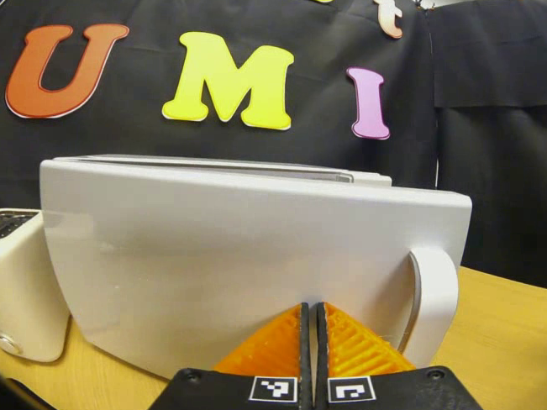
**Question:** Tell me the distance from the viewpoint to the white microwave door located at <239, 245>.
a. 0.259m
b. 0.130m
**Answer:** b

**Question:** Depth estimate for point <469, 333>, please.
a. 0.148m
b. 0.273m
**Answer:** b

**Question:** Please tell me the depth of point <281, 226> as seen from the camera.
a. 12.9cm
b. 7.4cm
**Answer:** a

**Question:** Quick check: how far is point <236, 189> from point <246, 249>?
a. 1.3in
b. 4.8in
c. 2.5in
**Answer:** a

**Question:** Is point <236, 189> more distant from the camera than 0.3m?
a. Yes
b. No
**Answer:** b

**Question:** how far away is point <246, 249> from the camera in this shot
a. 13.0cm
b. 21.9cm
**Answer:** a

